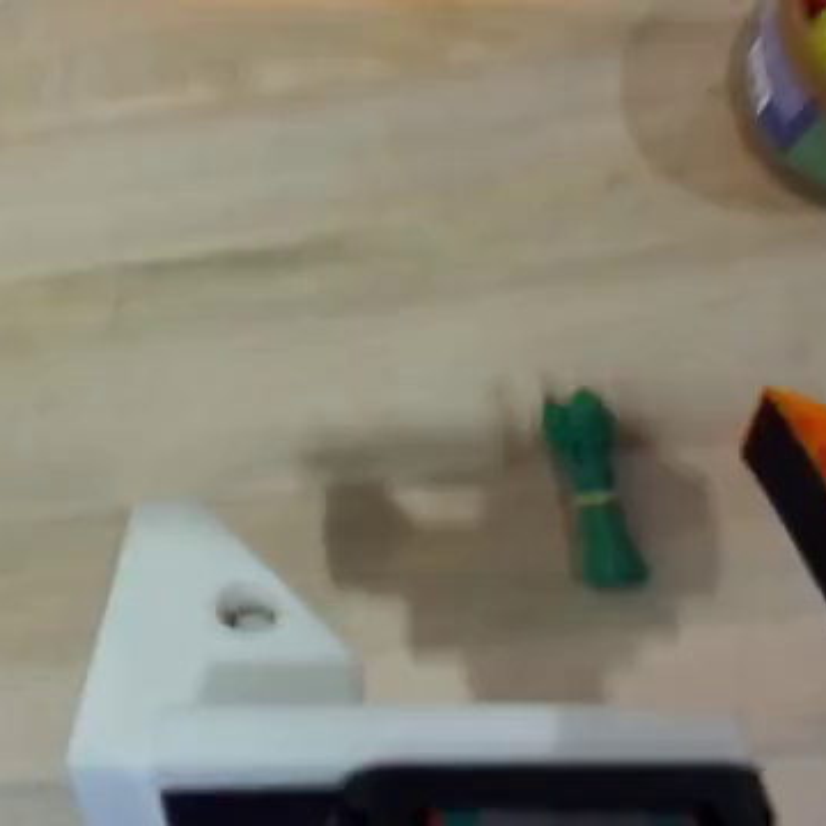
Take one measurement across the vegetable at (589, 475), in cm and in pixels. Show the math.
True size ~ 10.2 cm
Edges: (571, 393), (614, 588)
Size in pixels = sqrt((614 - 571)**2 + (588 - 393)**2) = 200 px
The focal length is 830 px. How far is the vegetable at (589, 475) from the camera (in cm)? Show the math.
Distance = focal length * true size / size in pixels = 830 * 10.2 / 200 = 42.3 cm
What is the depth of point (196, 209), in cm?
48.9
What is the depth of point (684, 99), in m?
0.47
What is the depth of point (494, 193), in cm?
47.1
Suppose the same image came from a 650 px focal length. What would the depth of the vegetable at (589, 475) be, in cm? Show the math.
Distance = focal length * true size / size in pixels = 650 * 10.2 / 200 = 33.1 cm
